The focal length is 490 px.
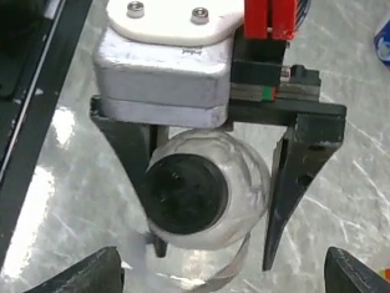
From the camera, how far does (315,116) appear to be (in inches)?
7.92

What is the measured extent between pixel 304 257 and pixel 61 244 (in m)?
0.270

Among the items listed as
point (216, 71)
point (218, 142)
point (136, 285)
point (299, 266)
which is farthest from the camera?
point (299, 266)

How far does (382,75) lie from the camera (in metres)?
0.676

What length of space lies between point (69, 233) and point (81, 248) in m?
0.021

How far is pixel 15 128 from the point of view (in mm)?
562

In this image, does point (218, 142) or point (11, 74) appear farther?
point (11, 74)

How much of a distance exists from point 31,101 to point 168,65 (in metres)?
0.464

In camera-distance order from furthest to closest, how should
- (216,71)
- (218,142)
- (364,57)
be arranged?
(364,57), (218,142), (216,71)

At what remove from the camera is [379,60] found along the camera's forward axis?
0.685 meters

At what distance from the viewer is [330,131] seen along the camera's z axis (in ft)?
0.660

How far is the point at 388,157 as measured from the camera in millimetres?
627

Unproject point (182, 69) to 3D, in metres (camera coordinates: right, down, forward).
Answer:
(-0.003, -0.022, 0.148)

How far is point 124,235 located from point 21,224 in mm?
105

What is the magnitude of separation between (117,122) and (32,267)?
0.345 meters

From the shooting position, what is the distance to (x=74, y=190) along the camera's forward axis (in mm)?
543

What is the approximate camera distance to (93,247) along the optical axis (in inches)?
20.54

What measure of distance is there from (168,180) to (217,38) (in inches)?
2.04

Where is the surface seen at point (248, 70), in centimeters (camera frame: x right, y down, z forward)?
(1.7, -2.3, 15.5)

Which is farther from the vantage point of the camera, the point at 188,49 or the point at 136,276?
the point at 136,276

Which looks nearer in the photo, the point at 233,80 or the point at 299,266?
the point at 233,80

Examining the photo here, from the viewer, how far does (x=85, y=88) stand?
0.593 metres

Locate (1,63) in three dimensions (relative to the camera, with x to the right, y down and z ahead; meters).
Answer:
(-0.213, -0.091, 0.576)
